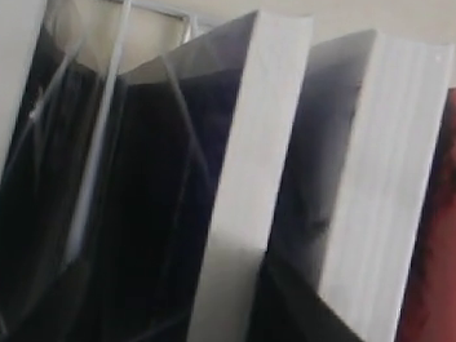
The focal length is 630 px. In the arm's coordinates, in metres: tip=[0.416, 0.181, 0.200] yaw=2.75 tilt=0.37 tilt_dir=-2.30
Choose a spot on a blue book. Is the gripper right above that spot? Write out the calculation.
Blue book: pixel (246, 183)
Going straight down, the gripper lands at: (182, 306)
Offset right in the picture ≈ 0.012 m
Offset up in the picture ≈ 0.023 m
Picture right, in the arm's axes = (cos(yaw), sin(yaw)) = (cos(2.75), sin(2.75)) = (-0.924, 0.382)
Picture up, in the arm's axes = (-sin(yaw), cos(yaw)) = (-0.382, -0.924)
Move = offset right × picture right + offset up × picture up = 0.012 × (-0.924, 0.382) + 0.023 × (-0.382, -0.924) = (-0.020, -0.017) m
Goal = tip + move = (0.416, 0.181) + (-0.020, -0.017) = (0.396, 0.164) m
Distance to move = √((-0.020)² + (-0.017)²) = 0.026 m
Lined up (within 0.02 m)? 0.026 ≥ 0.02, so no
